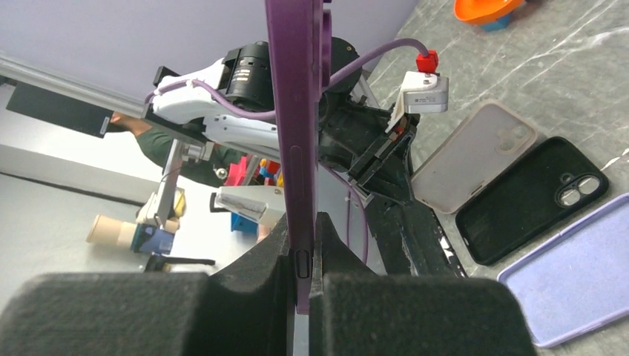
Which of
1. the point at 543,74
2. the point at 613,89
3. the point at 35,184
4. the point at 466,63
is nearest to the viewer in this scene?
the point at 613,89

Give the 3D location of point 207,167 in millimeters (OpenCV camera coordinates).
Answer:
(-524, -39, 1489)

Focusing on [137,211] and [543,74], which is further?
[137,211]

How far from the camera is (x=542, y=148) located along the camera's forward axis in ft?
1.11

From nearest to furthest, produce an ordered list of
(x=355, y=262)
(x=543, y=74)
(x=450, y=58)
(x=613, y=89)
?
(x=355, y=262) < (x=613, y=89) < (x=543, y=74) < (x=450, y=58)

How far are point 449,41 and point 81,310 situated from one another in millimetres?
602

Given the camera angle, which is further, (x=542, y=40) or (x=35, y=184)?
(x=35, y=184)

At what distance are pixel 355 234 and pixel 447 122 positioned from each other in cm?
25.8

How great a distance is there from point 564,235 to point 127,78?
827 mm

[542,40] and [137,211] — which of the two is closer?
[542,40]

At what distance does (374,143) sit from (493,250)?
0.18 m

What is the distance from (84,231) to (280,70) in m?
3.34

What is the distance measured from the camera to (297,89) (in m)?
0.07

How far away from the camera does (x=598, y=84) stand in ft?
1.03

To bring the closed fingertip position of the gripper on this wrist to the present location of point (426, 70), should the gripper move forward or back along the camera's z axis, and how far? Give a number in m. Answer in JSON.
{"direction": "forward", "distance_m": 0.184}

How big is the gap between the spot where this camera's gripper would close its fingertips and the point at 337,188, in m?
0.57

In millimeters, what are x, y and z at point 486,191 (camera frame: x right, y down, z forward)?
(199, 18, 383)

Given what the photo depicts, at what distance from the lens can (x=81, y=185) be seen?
9.536 feet

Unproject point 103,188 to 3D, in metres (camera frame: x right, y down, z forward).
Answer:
(-2.012, 0.114, 2.959)

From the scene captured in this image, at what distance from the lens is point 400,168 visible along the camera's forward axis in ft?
1.26

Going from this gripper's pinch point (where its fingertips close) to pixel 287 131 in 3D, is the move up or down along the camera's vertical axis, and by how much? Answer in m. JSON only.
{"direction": "up", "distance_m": 0.029}

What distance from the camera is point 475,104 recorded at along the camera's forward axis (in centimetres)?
44.6

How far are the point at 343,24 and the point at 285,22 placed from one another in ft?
2.32

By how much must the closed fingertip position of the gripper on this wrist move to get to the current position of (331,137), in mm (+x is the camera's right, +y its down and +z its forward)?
(20, -65, 236)

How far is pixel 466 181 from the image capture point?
399mm

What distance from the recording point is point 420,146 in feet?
1.71

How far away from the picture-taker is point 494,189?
37.6 centimetres
